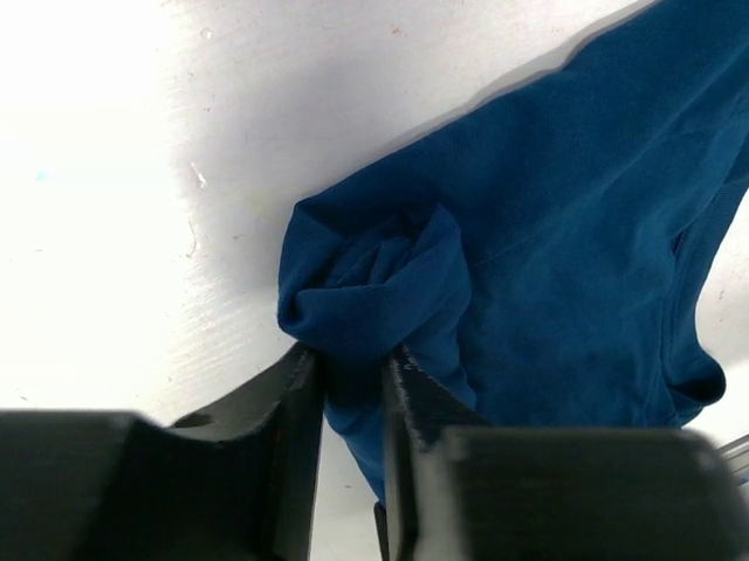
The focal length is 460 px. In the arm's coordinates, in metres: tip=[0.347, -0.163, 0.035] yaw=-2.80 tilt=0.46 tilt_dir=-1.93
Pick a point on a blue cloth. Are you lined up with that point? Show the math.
Blue cloth: pixel (534, 244)
Spot straight below the gripper: (354, 337)
Error right in the image ≈ 0.072 m
Error up in the image ≈ 0.018 m
Image right, in the arm's axes = (cos(yaw), sin(yaw)) = (cos(-2.80), sin(-2.80)) = (-0.942, -0.335)
Image up, in the arm's axes = (-sin(yaw), cos(yaw)) = (0.335, -0.942)
Move = error right * image right + error up * image up = 0.072 * (-0.942, -0.335) + 0.018 * (0.335, -0.942) = (-0.062, -0.041) m
Target = tip + move = (0.347, -0.163) + (-0.062, -0.041) = (0.285, -0.204) m
Length of the move = sqrt((-0.062)^2 + (-0.041)^2) = 0.074 m
Lined up (within 0.02 m)? 0.074 >= 0.02, so no
